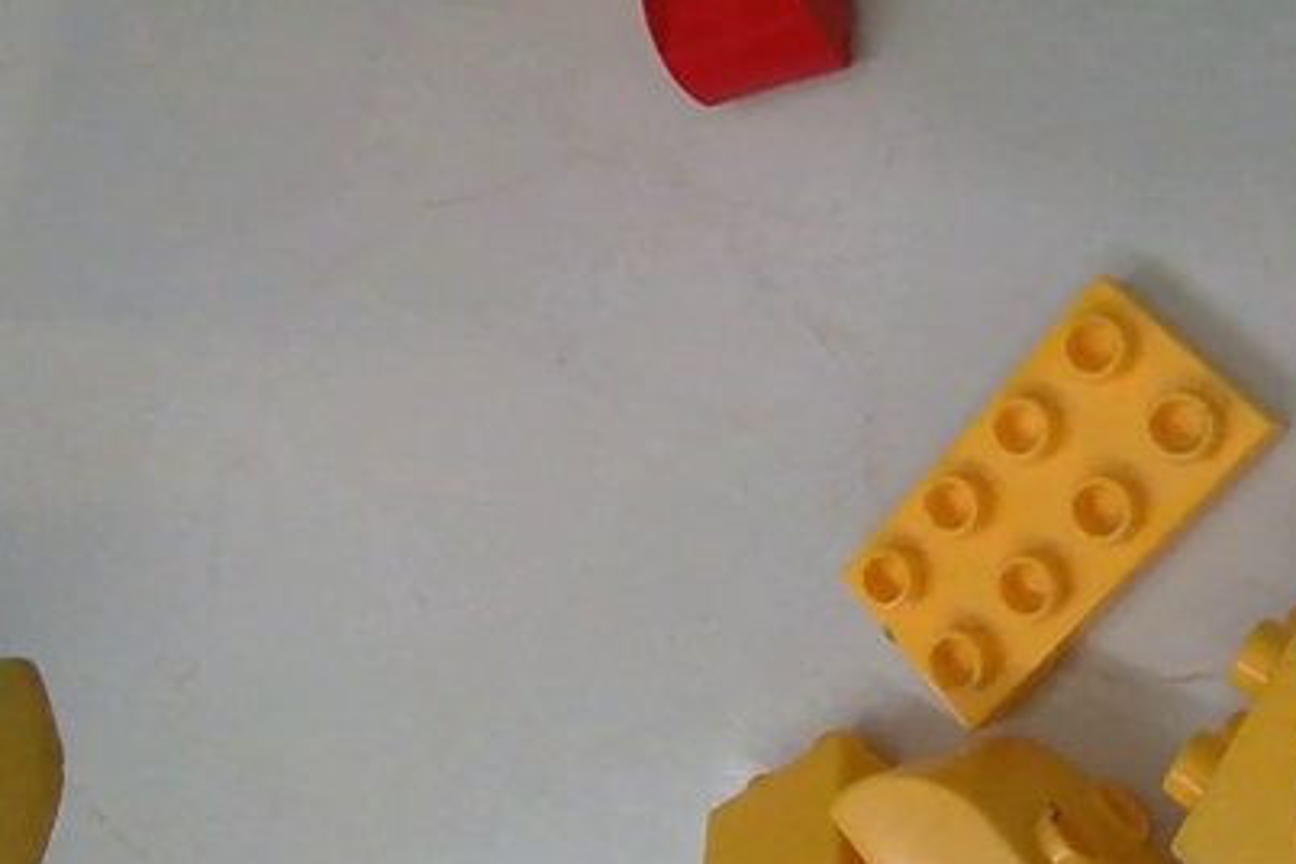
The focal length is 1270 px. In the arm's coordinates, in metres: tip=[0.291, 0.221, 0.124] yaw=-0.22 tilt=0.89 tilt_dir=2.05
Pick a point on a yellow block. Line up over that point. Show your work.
Yellow block: at (1017, 862)
Where the gripper would land: (1166, 619)
Offset right in the image ≈ -0.010 m
Offset up in the image ≈ -0.028 m
Image right, in the arm's axes = (cos(yaw), sin(yaw)) = (cos(-0.22), sin(-0.22)) = (0.976, -0.218)
Image up, in the arm's axes = (-sin(yaw), cos(yaw)) = (0.218, 0.976)
Move = offset right × image right + offset up × image up = -0.010 × (0.976, -0.218) + (-0.028) × (0.218, 0.976) = (-0.016, -0.025) m
Goal = tip + move = (0.291, 0.221) + (-0.016, -0.025) = (0.275, 0.196) m
Length of the move = √((-0.016)² + (-0.025)²) = 0.030 m
Lined up before the move (within 0.02 m)? 0.030 ≥ 0.02, so no
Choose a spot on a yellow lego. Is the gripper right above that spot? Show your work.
Yellow lego: at (1110, 436)
Where the gripper would land: (1166, 619)
Offset right in the image ≈ -0.004 m
Offset up in the image ≈ 0.026 m
Image right, in the arm's axes = (cos(yaw), sin(yaw)) = (cos(-0.22), sin(-0.22)) = (0.976, -0.218)
Image up, in the arm's axes = (-sin(yaw), cos(yaw)) = (0.218, 0.976)
Move = offset right × image right + offset up × image up = -0.004 × (0.976, -0.218) + 0.026 × (0.218, 0.976) = (0.002, 0.026) m
Goal = tip + move = (0.291, 0.221) + (0.002, 0.026) = (0.293, 0.247) m
Length of the move = √(0.002² + 0.026²) = 0.026 m
Lined up (within 0.02 m)? 0.026 ≥ 0.02, so no
